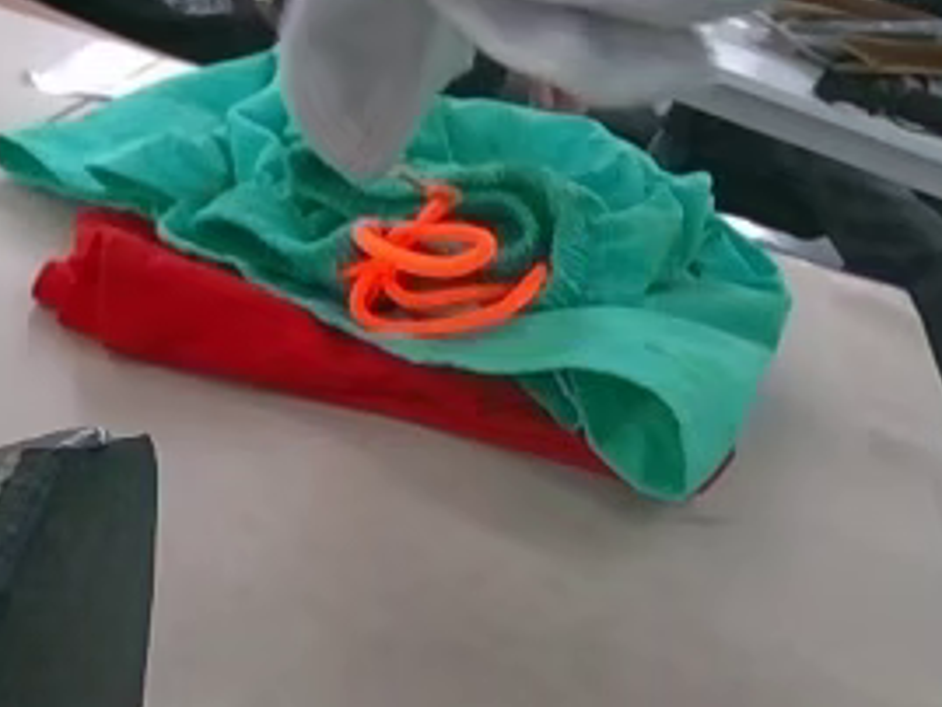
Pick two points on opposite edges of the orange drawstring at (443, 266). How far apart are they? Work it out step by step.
Physical size ≈ 4.7 cm
Endpoints: (356, 314), (494, 238)
Size in the image = sqrt((494 - 356)^2 + (314 - 238)^2) = 158 px
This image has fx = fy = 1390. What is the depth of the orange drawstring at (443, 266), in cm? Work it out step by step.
Depth = focal length * physical size / size in the image = 1390 * 4.7 / 158 = 41.3 cm
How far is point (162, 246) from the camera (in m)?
0.449
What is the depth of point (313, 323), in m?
0.413
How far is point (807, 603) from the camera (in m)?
0.392
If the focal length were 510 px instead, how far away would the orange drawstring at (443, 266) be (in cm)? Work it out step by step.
Depth = focal length * physical size / size in the image = 510 * 4.7 / 158 = 15.2 cm
